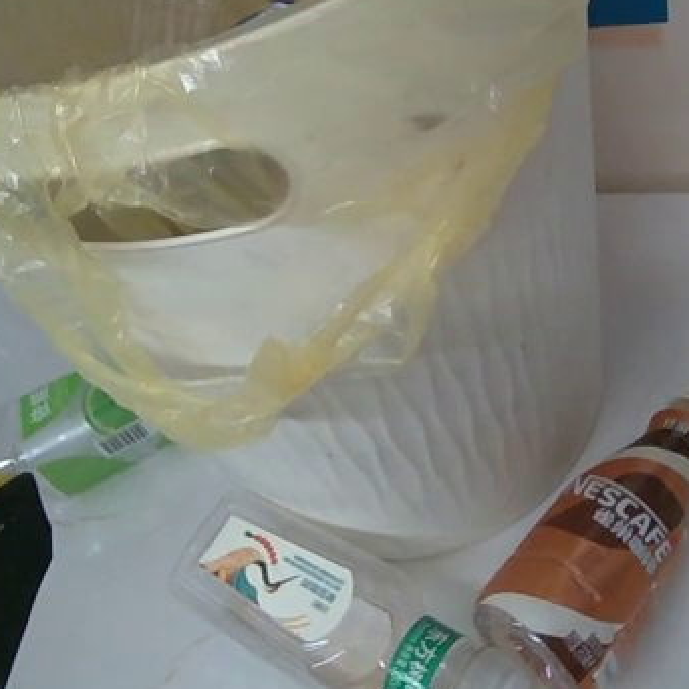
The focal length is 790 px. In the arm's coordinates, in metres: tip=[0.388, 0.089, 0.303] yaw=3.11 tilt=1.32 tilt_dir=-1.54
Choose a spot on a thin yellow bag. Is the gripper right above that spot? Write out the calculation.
Thin yellow bag: at (142, 335)
Spot straight below the gripper: below the image
Offset right in the image ≈ -0.115 m
Offset up in the image ≈ 0.120 m
Image right, in the arm's axes = (cos(yaw), sin(yaw)) = (cos(3.11), sin(3.11)) = (-1.000, 0.032)
Image up, in the arm's axes = (-sin(yaw), cos(yaw)) = (-0.032, -1.000)
Move = offset right × image right + offset up × image up = -0.115 × (-1.000, 0.032) + 0.120 × (-0.032, -1.000) = (0.111, -0.124) m
Target = tip + move = (0.388, 0.089) + (0.111, -0.124) = (0.499, -0.035) m
Length of the move = √(0.111² + (-0.124)²) = 0.166 m
Lined up (within 0.02 m)? 0.166 ≥ 0.02, so no
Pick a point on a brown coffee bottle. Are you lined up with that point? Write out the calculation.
Brown coffee bottle: at (627, 544)
Spot straight below the gripper: below the image
Offset right in the image ≈ 0.028 m
Offset up in the image ≈ 0.111 m
Image right, in the arm's axes = (cos(yaw), sin(yaw)) = (cos(3.11), sin(3.11)) = (-1.000, 0.032)
Image up, in the arm's axes = (-sin(yaw), cos(yaw)) = (-0.032, -1.000)
Move = offset right × image right + offset up × image up = 0.028 × (-1.000, 0.032) + 0.111 × (-0.032, -1.000) = (-0.032, -0.110) m
Target = tip + move = (0.388, 0.089) + (-0.032, -0.110) = (0.356, -0.021) m
Length of the move = √((-0.032)² + (-0.110)²) = 0.115 m
Lined up (within 0.02 m)? 0.115 ≥ 0.02, so no
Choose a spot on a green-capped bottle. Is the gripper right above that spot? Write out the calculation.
Green-capped bottle: at (307, 599)
Spot straight below the gripper: below the image
Offset right in the image ≈ -0.108 m
Offset up in the image ≈ 0.100 m
Image right, in the arm's axes = (cos(yaw), sin(yaw)) = (cos(3.11), sin(3.11)) = (-1.000, 0.032)
Image up, in the arm's axes = (-sin(yaw), cos(yaw)) = (-0.032, -1.000)
Move = offset right × image right + offset up × image up = -0.108 × (-1.000, 0.032) + 0.100 × (-0.032, -1.000) = (0.105, -0.103) m
Target = tip + move = (0.388, 0.089) + (0.105, -0.103) = (0.493, -0.014) m
Length of the move = √(0.105² + (-0.103)²) = 0.147 m
Lined up (within 0.02 m)? 0.147 ≥ 0.02, so no
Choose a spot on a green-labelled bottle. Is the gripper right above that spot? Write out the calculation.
Green-labelled bottle: at (81, 436)
Spot straight below the gripper: below the image
Offset right in the image ≈ -0.260 m
Offset up in the image ≈ 0.209 m
Image right, in the arm's axes = (cos(yaw), sin(yaw)) = (cos(3.11), sin(3.11)) = (-1.000, 0.032)
Image up, in the arm's axes = (-sin(yaw), cos(yaw)) = (-0.032, -1.000)
Move = offset right × image right + offset up × image up = -0.260 × (-1.000, 0.032) + 0.209 × (-0.032, -1.000) = (0.253, -0.217) m
Target = tip + move = (0.388, 0.089) + (0.253, -0.217) = (0.641, -0.128) m
Length of the move = √(0.253² + (-0.217)²) = 0.333 m
Lined up (within 0.02 m)? 0.333 ≥ 0.02, so no
